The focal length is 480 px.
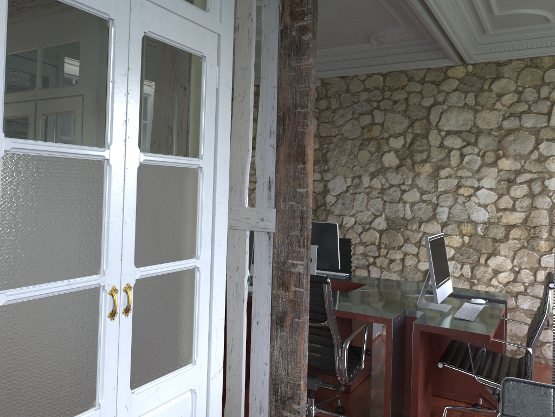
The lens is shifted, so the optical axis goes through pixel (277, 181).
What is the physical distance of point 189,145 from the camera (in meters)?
2.03

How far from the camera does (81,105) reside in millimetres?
1565

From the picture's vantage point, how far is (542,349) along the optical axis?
4.32 m

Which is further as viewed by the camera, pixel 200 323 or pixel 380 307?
pixel 380 307

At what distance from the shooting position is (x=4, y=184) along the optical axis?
4.44 feet

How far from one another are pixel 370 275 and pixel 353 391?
1.71m

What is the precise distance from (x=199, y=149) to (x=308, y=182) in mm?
584

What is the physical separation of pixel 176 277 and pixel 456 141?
3.61 metres

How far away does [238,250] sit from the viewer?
254 centimetres

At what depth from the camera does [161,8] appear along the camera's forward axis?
6.07 feet

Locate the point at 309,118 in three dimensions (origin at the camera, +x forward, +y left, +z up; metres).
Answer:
(2.36, -0.16, 0.31)

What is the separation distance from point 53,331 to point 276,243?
1.17 meters

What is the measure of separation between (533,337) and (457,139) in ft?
8.03

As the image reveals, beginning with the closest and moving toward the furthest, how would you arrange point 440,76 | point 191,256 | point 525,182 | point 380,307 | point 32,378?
1. point 32,378
2. point 191,256
3. point 380,307
4. point 525,182
5. point 440,76

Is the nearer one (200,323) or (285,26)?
(200,323)

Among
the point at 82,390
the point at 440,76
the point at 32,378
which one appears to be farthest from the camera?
the point at 440,76

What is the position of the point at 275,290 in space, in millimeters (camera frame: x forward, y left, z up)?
(2416, 12, -546)

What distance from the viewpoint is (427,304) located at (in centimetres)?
326

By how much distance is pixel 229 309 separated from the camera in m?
2.56

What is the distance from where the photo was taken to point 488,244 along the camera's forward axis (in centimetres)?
457

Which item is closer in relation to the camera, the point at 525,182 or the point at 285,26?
the point at 285,26

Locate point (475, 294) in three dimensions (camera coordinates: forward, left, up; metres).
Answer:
(3.70, -1.52, -0.87)

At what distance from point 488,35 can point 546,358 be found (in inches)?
118
